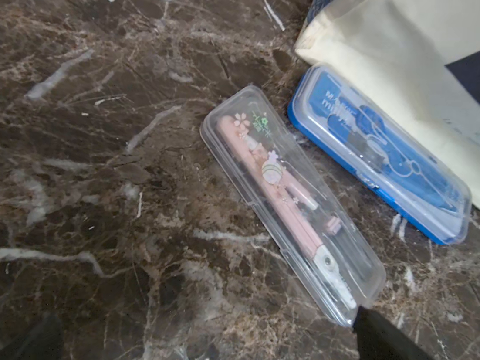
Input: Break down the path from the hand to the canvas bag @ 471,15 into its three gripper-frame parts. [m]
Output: Looks like 0.133 m to the right, 0.083 m up and 0.100 m forward.
